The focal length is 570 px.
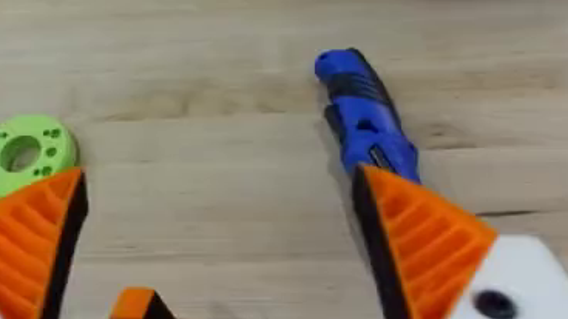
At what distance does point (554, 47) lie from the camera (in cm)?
52.6

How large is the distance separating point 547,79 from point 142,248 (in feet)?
1.203

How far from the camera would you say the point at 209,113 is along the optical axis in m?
0.506

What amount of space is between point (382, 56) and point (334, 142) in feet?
0.344

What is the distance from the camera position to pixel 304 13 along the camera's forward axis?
0.565m

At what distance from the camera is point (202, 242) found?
440 millimetres

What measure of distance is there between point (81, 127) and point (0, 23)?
0.189m

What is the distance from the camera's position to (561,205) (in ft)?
1.467

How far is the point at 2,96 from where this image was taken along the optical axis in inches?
20.78

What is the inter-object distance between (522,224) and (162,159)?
0.285 m

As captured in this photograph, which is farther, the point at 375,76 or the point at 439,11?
the point at 439,11

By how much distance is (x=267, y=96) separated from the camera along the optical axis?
1.680 feet

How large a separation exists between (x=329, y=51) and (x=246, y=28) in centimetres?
10.8

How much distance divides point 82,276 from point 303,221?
17.8 centimetres

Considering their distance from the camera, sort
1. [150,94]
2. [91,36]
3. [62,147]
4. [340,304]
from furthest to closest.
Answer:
[91,36], [150,94], [62,147], [340,304]

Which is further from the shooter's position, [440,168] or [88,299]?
[440,168]

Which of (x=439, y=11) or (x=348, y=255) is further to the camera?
(x=439, y=11)

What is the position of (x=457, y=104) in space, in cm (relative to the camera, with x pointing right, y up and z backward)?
(14.4, 4.7, -49.9)

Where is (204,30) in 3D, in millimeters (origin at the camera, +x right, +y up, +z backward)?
(-81, 131, -562)

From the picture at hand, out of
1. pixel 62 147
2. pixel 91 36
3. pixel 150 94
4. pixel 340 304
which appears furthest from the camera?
pixel 91 36

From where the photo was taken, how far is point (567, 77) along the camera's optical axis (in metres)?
0.508

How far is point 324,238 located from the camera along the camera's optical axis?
43.9 centimetres

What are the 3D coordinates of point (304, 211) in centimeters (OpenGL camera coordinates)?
(1.5, -4.1, -45.1)
